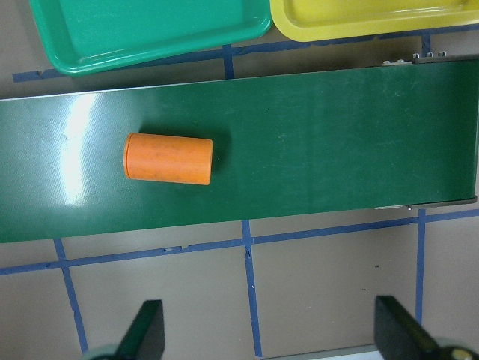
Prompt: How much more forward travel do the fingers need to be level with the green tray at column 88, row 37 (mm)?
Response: 253mm

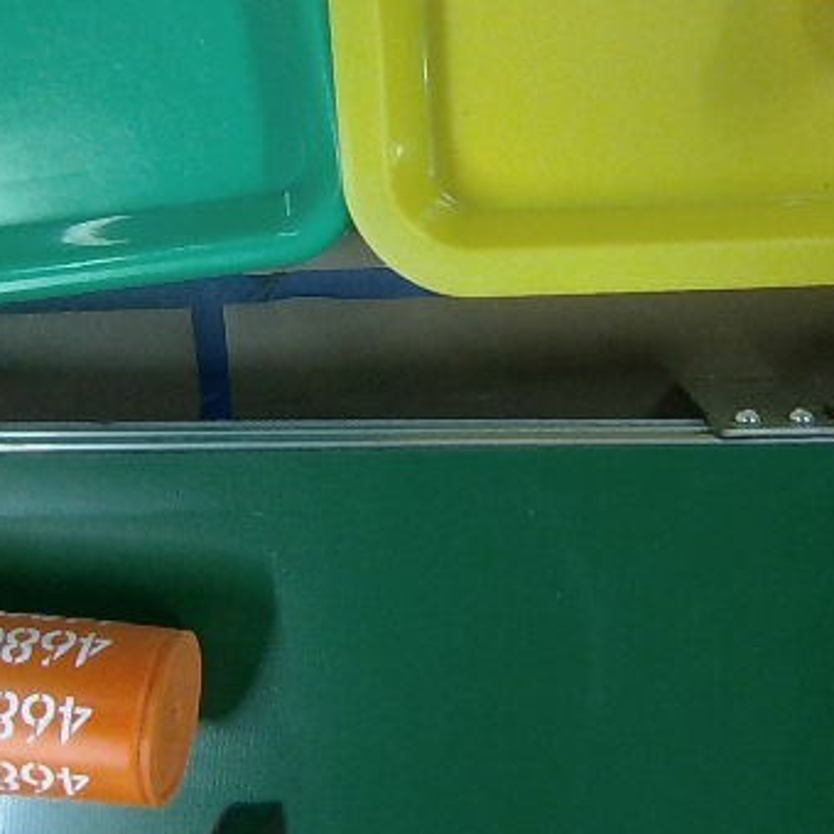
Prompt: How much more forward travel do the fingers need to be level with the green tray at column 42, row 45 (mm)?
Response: 198mm

